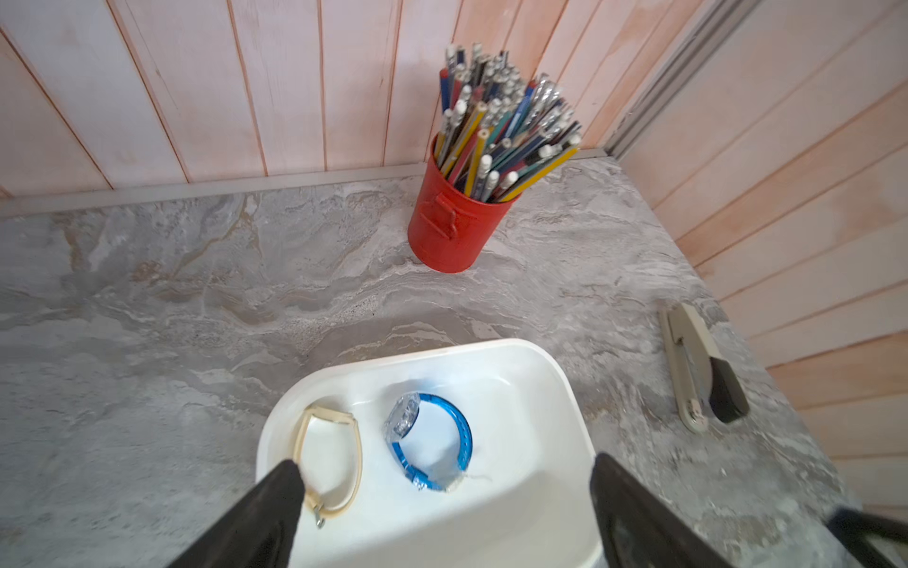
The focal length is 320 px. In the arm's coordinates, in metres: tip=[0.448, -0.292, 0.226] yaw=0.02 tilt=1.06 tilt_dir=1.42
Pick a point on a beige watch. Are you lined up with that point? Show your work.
Beige watch: pixel (356, 456)
Spot straight below the gripper: (374, 492)
Error right in the image ~ -0.018 m
Error up in the image ~ 0.023 m
Image right, in the arm's axes = (cos(yaw), sin(yaw)) = (cos(0.02), sin(0.02)) = (1.000, 0.020)
Image up, in the arm's axes = (-sin(yaw), cos(yaw)) = (-0.020, 1.000)
Move = error right * image right + error up * image up = -0.018 * (1.000, 0.020) + 0.023 * (-0.020, 1.000) = (-0.018, 0.023) m
Target = tip + move = (0.448, -0.292) + (-0.018, 0.023) = (0.430, -0.269) m
Length of the move = sqrt((-0.018)**2 + 0.023**2) = 0.029 m
Lined up (within 0.02 m)? 0.029 >= 0.02, so no
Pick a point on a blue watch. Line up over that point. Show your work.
Blue watch: pixel (463, 433)
Spot straight below the gripper: (374, 492)
Error right in the image ~ 0.071 m
Error up in the image ~ 0.042 m
Image right, in the arm's axes = (cos(yaw), sin(yaw)) = (cos(0.02), sin(0.02)) = (1.000, 0.020)
Image up, in the arm's axes = (-sin(yaw), cos(yaw)) = (-0.020, 1.000)
Move = error right * image right + error up * image up = 0.071 * (1.000, 0.020) + 0.042 * (-0.020, 1.000) = (0.070, 0.043) m
Target = tip + move = (0.448, -0.292) + (0.070, 0.043) = (0.518, -0.249) m
Length of the move = sqrt(0.070**2 + 0.043**2) = 0.082 m
Lined up already (within 0.02 m)? 0.082 >= 0.02, so no
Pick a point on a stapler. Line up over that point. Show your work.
Stapler: pixel (698, 369)
Spot straight below the gripper: (374, 492)
Error right in the image ~ 0.365 m
Error up in the image ~ 0.120 m
Image right, in the arm's axes = (cos(yaw), sin(yaw)) = (cos(0.02), sin(0.02)) = (1.000, 0.020)
Image up, in the arm's axes = (-sin(yaw), cos(yaw)) = (-0.020, 1.000)
Move = error right * image right + error up * image up = 0.365 * (1.000, 0.020) + 0.120 * (-0.020, 1.000) = (0.363, 0.127) m
Target = tip + move = (0.448, -0.292) + (0.363, 0.127) = (0.811, -0.165) m
Length of the move = sqrt(0.363**2 + 0.127**2) = 0.385 m
Lined up already (within 0.02 m)? 0.385 >= 0.02, so no
